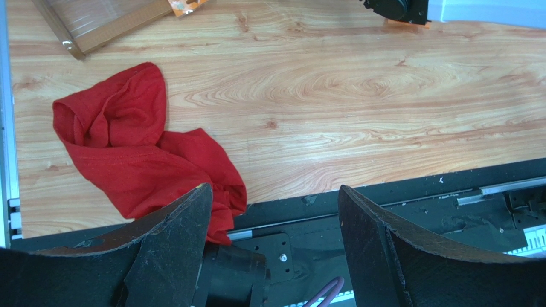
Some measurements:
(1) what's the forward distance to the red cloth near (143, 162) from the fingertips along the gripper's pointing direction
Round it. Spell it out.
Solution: thirteen centimetres
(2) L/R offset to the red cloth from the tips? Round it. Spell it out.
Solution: seventeen centimetres to the left
